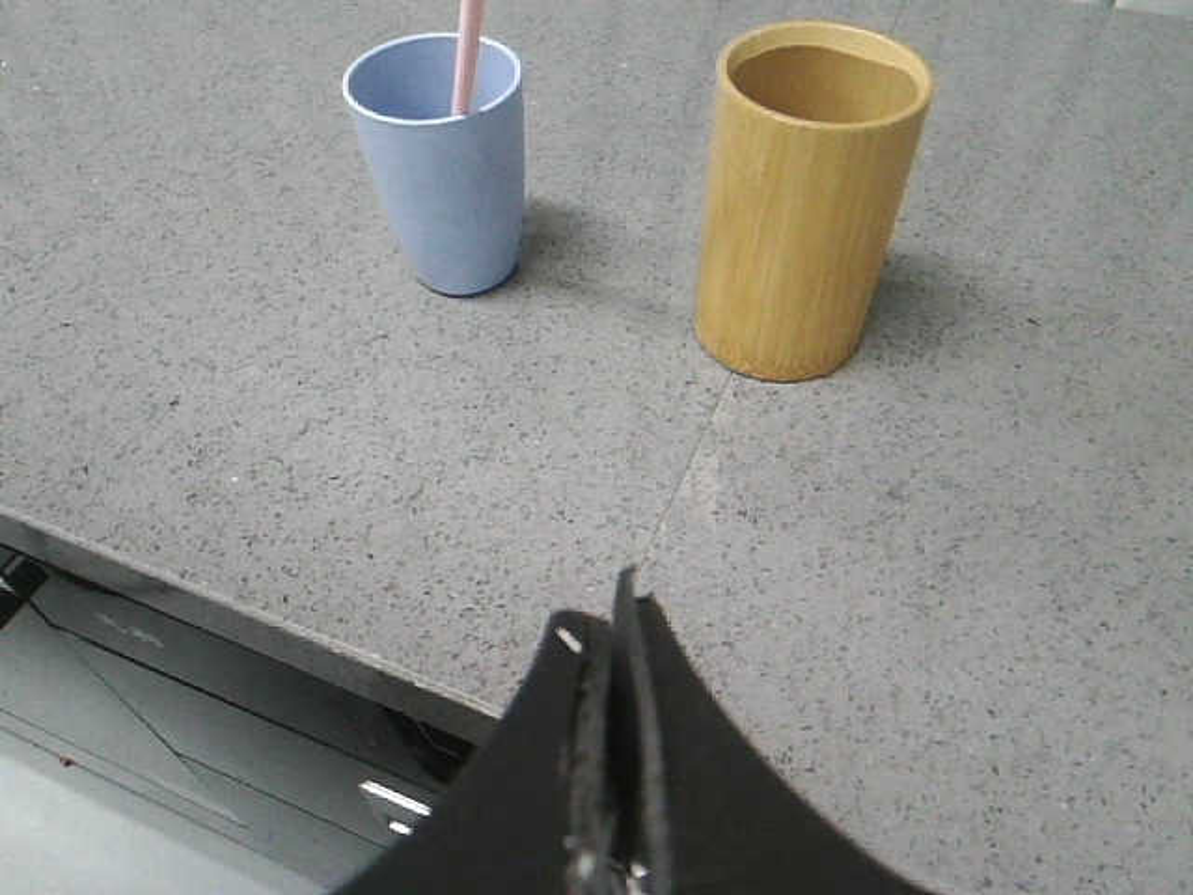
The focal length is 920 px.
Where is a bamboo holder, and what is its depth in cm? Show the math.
Location: (822, 101)
Edges: (708, 174), (891, 226)
Apparent size = sqrt((891 - 708)^2 + (226 - 174)^2) = 190 px
True size ≈ 7.6 cm
Distance from the camera = focal length * true size / apparent size = 920 * 7.6 / 190 = 36.8 cm
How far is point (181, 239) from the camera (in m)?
0.506
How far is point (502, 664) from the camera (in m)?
0.336
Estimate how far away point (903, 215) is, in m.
0.506
